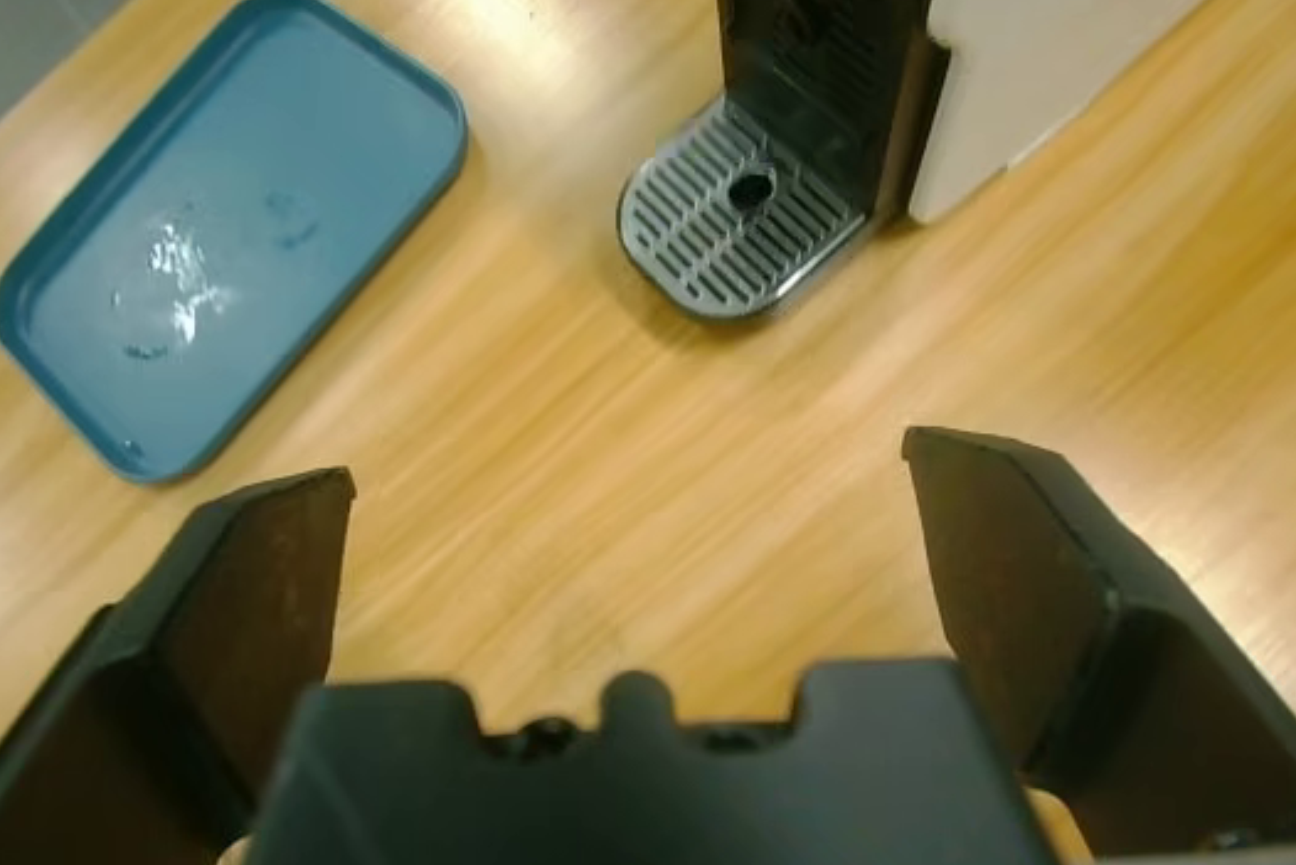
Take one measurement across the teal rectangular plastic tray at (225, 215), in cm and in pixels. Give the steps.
True span ≈ 23.9 cm
Edge pixels: (64, 413), (385, 43)
Span in pixels = √((385 - 64)² + (413 - 43)²) = 490 px
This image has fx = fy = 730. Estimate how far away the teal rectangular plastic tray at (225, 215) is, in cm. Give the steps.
Depth = focal length × true span / span in pixels = 730 × 23.9 / 490 = 35.6 cm
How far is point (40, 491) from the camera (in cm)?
35.6
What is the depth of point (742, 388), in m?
0.301
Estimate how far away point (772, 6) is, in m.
0.236
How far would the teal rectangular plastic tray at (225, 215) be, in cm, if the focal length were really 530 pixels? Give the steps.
Depth = focal length × true span / span in pixels = 530 × 23.9 / 490 = 25.9 cm
